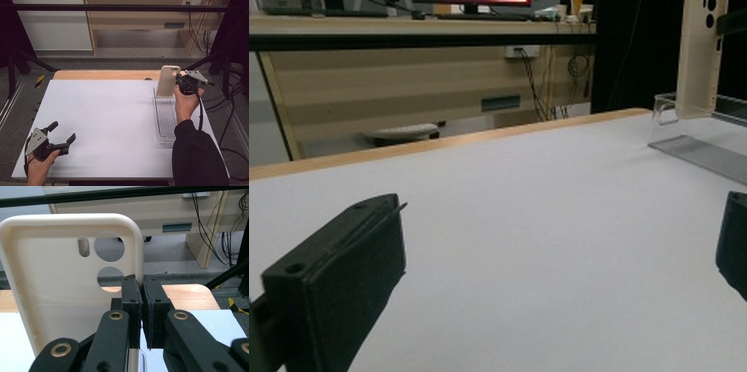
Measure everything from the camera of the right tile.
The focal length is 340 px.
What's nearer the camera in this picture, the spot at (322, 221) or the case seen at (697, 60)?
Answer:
the spot at (322, 221)
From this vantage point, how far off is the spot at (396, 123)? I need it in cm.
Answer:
148.1 cm
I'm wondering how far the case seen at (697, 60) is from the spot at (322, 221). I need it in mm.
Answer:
483 mm
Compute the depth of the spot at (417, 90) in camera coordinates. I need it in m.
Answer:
1.455 m
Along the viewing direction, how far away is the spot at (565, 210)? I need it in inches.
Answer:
12.8 in
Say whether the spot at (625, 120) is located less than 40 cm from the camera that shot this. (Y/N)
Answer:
N
